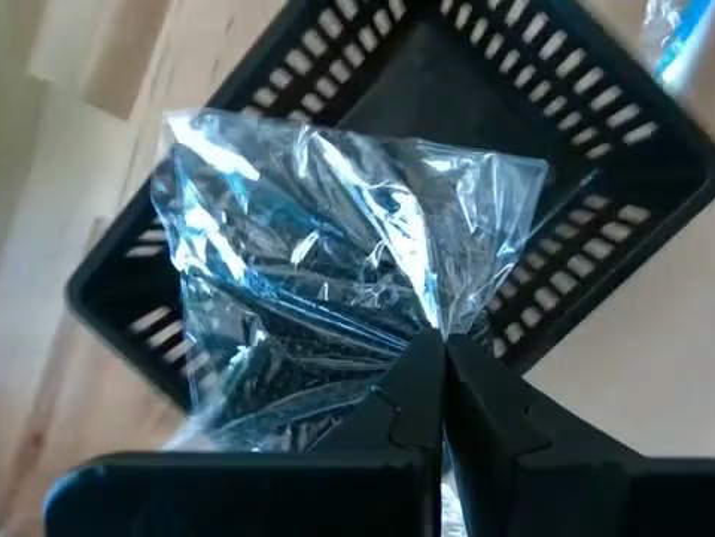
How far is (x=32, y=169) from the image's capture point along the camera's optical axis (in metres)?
0.197

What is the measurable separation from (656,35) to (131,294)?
0.627 ft

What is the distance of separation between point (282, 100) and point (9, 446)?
7.69 inches

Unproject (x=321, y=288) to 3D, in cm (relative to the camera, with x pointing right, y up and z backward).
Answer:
(-0.9, -0.5, -11.7)

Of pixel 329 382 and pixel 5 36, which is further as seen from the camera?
pixel 5 36

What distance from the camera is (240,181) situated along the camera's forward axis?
0.392ft

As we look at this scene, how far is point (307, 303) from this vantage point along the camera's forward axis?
0.383 feet

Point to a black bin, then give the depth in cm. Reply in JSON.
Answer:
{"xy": [612, 134], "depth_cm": 13.1}

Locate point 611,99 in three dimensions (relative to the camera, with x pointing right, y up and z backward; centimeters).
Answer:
(6.7, 4.5, -12.2)

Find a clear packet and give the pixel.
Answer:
(316, 254)

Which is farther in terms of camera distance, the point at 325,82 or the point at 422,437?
the point at 325,82

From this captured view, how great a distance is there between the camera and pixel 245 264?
0.392 ft

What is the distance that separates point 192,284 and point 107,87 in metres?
0.111

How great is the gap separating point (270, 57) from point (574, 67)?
8.0 centimetres

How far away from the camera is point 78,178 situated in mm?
195

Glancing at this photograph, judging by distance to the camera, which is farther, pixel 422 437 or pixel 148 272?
pixel 148 272

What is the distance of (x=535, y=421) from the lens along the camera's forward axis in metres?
0.063

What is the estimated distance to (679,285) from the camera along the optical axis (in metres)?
0.170

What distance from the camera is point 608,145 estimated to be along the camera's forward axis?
13.6 centimetres
